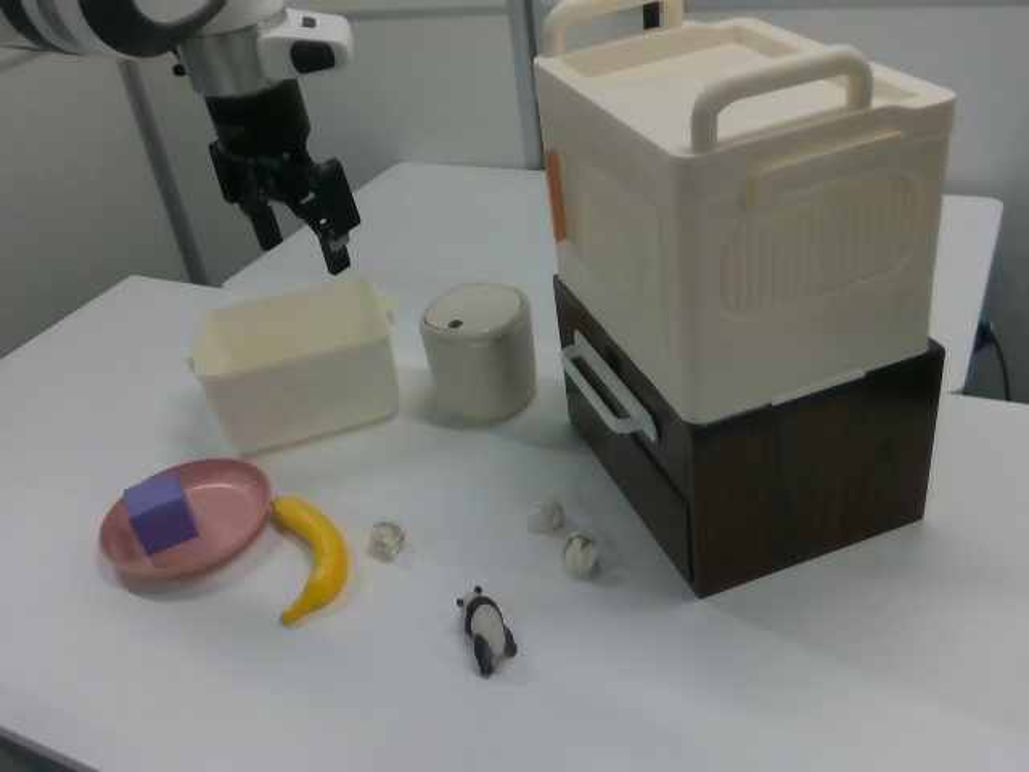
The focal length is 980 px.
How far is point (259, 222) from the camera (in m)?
0.884
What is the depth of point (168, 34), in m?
0.652
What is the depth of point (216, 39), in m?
0.715
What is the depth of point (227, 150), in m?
0.788
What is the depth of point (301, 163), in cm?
80.1
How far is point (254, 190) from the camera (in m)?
0.839
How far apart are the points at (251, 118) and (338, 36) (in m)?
0.093
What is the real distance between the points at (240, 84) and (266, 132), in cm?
4.4
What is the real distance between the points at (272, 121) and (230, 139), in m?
0.038
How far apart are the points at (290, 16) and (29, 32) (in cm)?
18.6
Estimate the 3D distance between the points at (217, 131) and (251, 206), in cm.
9.5
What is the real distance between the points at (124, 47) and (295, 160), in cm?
17.4
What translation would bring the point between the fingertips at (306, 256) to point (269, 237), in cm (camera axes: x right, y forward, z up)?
-3.7, 1.6, 2.0
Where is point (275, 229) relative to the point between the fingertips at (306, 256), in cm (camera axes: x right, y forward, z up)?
-3.2, 1.9, 2.8
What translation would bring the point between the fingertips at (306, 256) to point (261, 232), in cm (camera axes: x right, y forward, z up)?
-4.2, 0.7, 2.3
